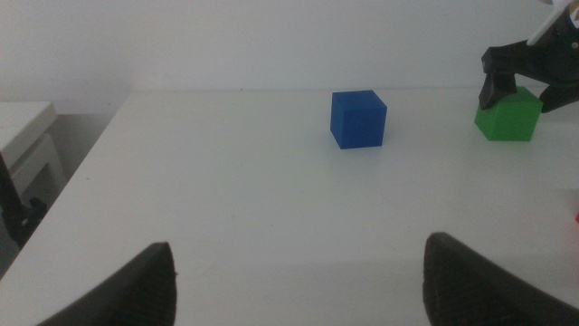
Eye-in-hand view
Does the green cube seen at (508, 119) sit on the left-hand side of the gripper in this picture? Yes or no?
no

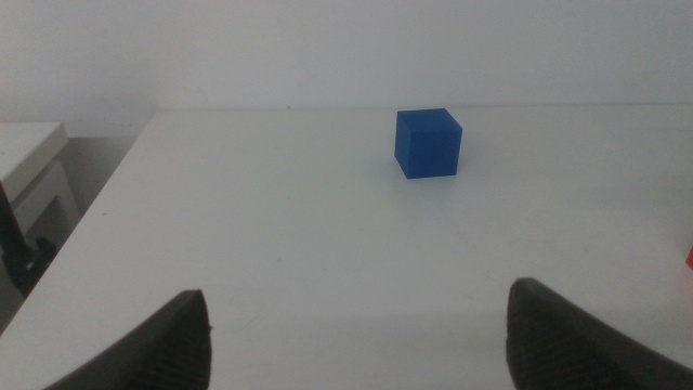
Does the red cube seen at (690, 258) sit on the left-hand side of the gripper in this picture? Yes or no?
no

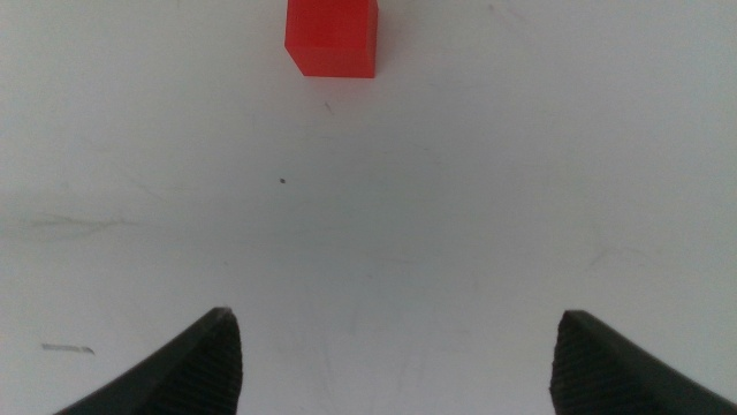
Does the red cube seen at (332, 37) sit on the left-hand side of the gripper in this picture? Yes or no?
yes

